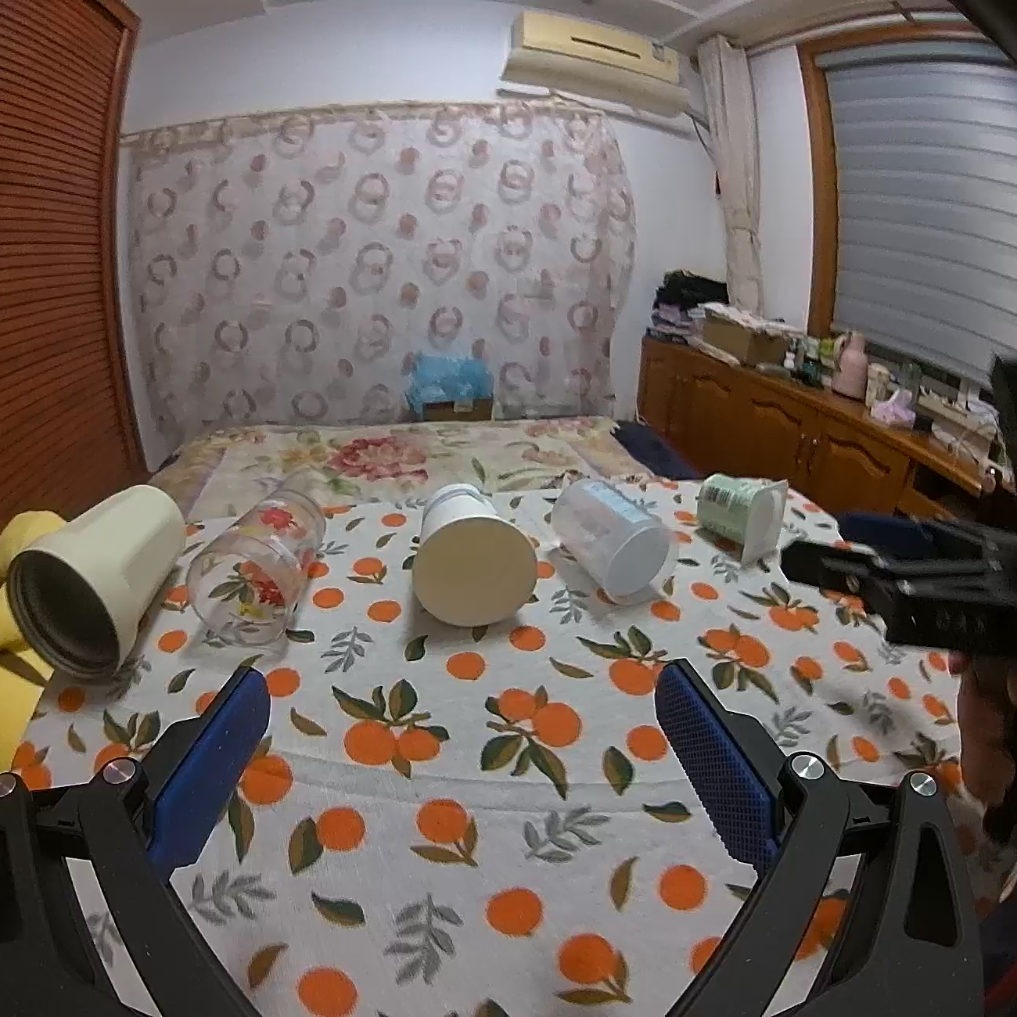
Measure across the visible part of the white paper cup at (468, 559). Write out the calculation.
Real size ≈ 6.7 cm
Opposite edges: (424, 606), (506, 520)
Apparent size = √((506 − 424)² + (606 − 520)²) = 119 px
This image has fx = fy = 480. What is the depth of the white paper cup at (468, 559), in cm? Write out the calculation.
Distance = focal length × real size ÷ apparent size = 480 × 6.7 ÷ 119 = 27.0 cm
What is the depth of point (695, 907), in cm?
12.8
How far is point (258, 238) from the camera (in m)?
1.64
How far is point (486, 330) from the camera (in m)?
2.04
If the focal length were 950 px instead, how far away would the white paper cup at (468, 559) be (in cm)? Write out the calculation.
Distance = focal length × real size ÷ apparent size = 950 × 6.7 ÷ 119 = 53.5 cm
